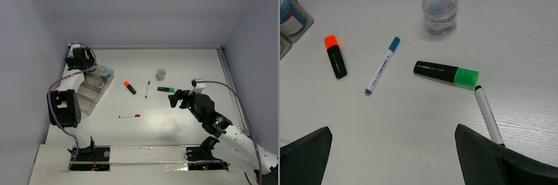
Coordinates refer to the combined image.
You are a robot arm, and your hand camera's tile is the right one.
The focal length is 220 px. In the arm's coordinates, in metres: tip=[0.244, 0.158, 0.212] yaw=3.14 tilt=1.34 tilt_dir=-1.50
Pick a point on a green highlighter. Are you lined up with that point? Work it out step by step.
Green highlighter: pixel (445, 72)
Spot straight below the gripper: (438, 170)
Error right in the picture: about 0.029 m
Error up in the picture: about 0.146 m
Picture right, in the arm's axes = (cos(yaw), sin(yaw)) = (cos(3.14), sin(3.14)) = (-1.000, 0.002)
Picture up, in the arm's axes = (-sin(yaw), cos(yaw)) = (-0.002, -1.000)
Move = error right * picture right + error up * picture up = 0.029 * (-1.000, 0.002) + 0.146 * (-0.002, -1.000) = (-0.029, -0.146) m
Goal = tip + move = (0.244, 0.158) + (-0.029, -0.146) = (0.215, 0.012) m
Length of the move = sqrt((-0.029)^2 + (-0.146)^2) = 0.149 m
Lined up (within 0.02 m)? 0.149 >= 0.02, so no
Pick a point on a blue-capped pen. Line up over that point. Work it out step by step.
Blue-capped pen: pixel (383, 72)
Spot straight below the gripper: (438, 170)
Error right in the picture: about -0.083 m
Error up in the picture: about 0.178 m
Picture right, in the arm's axes = (cos(yaw), sin(yaw)) = (cos(3.14), sin(3.14)) = (-1.000, 0.002)
Picture up, in the arm's axes = (-sin(yaw), cos(yaw)) = (-0.002, -1.000)
Move = error right * picture right + error up * picture up = -0.083 * (-1.000, 0.002) + 0.178 * (-0.002, -1.000) = (0.083, -0.178) m
Goal = tip + move = (0.244, 0.158) + (0.083, -0.178) = (0.327, -0.020) m
Length of the move = sqrt(0.083^2 + (-0.178)^2) = 0.196 m
Lined up to begin with (within 0.02 m)? 0.196 >= 0.02, so no
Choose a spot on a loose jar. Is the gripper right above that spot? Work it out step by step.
Loose jar: pixel (440, 11)
Spot straight below the gripper: (438, 170)
Error right in the picture: about 0.035 m
Error up in the picture: about 0.243 m
Picture right, in the arm's axes = (cos(yaw), sin(yaw)) = (cos(3.14), sin(3.14)) = (-1.000, 0.002)
Picture up, in the arm's axes = (-sin(yaw), cos(yaw)) = (-0.002, -1.000)
Move = error right * picture right + error up * picture up = 0.035 * (-1.000, 0.002) + 0.243 * (-0.002, -1.000) = (-0.035, -0.243) m
Goal = tip + move = (0.244, 0.158) + (-0.035, -0.243) = (0.209, -0.085) m
Length of the move = sqrt((-0.035)^2 + (-0.243)^2) = 0.246 m
Lined up (within 0.02 m)? 0.246 >= 0.02, so no
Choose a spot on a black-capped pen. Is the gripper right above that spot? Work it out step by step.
Black-capped pen: pixel (489, 115)
Spot straight below the gripper: (438, 170)
Error right in the picture: about 0.081 m
Error up in the picture: about 0.071 m
Picture right, in the arm's axes = (cos(yaw), sin(yaw)) = (cos(3.14), sin(3.14)) = (-1.000, 0.002)
Picture up, in the arm's axes = (-sin(yaw), cos(yaw)) = (-0.002, -1.000)
Move = error right * picture right + error up * picture up = 0.081 * (-1.000, 0.002) + 0.071 * (-0.002, -1.000) = (-0.081, -0.071) m
Goal = tip + move = (0.244, 0.158) + (-0.081, -0.071) = (0.163, 0.087) m
Length of the move = sqrt((-0.081)^2 + (-0.071)^2) = 0.108 m
Lined up (within 0.02 m)? 0.108 >= 0.02, so no
